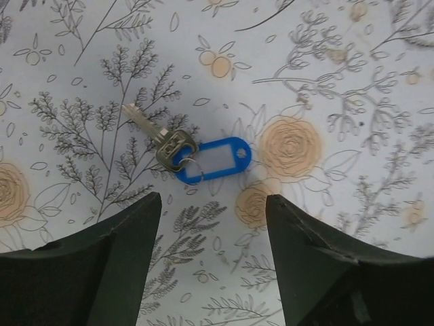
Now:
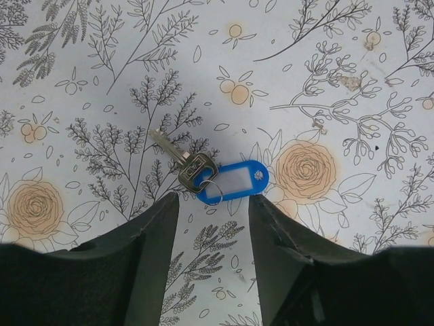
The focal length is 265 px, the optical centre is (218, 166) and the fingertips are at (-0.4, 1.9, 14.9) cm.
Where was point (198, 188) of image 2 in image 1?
[177, 167]
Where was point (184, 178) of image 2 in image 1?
[162, 156]
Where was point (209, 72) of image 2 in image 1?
[188, 42]
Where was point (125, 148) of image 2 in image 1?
[96, 125]
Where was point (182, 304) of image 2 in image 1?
[162, 289]
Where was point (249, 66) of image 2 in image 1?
[231, 36]
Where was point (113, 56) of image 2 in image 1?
[80, 22]
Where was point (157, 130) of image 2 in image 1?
[132, 105]
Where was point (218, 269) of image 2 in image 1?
[199, 252]
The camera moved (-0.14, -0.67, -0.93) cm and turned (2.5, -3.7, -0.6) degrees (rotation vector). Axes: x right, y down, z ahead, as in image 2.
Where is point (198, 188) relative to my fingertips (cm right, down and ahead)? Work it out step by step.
Same point in image 1: (177, 167)
Lens distortion: small
Without the rotation = (177, 167) rotated by (-2.5, 3.7, 0.6) degrees = (194, 178)
Disparity in y = 178 - 188 = -10 px
Pixels from centre = 178 - 166 = 12 px
Depth = (focal length * move down - pixels from centre * move ahead) / disparity = (265 * (-0.67) - 12 * (-0.93)) / (-10) = (-177.55 - (-11.16)) / (-10) = -166.39 / (-10) = 16.6 cm
Right of the camera = (x - centre x) * depth / focal length = (198 - 218) * 16.6 / 265 = -1.3 cm
Down from the camera = (y - centre y) * depth / focal length = (188 - 166) * 16.6 / 265 = 1.4 cm
Offset = (right, down, depth) - fingertips = (-1.3, 1.4, 16.6) - (-0.4, 1.9, 14.9) = (-0.9, -0.5, 1.7) cm
Would the fingertips close on that exact spot? maybe
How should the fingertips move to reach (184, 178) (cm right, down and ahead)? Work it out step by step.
Same point in image 1: (162, 156)
Lens distortion: small
Without the rotation = (162, 156) rotated by (-2.5, 3.7, 0.6) degrees = (180, 167)
Disparity in y = 167 - 178 = -11 px
Pixels from centre = 167 - 166 = 1 px
Depth = (focal length * move down - pixels from centre * move ahead) / disparity = (265 * (-0.67) - 1 * (-0.93)) / (-11) = (-177.55 - (-0.93)) / (-11) = -176.62 / (-11) = 16.1 cm
Right of the camera = (x - centre x) * depth / focal length = (184 - 218) * 16.1 / 265 = -2.1 cm
Down from the camera = (y - centre y) * depth / focal length = (178 - 166) * 16.1 / 265 = 0.7 cm
Offset = (right, down, depth) - fingertips = (-2.1, 0.7, 16.1) - (-0.4, 1.9, 14.9) = (-1.7, -1.2, 1.2) cm
Would the fingertips close on that exact spot? no
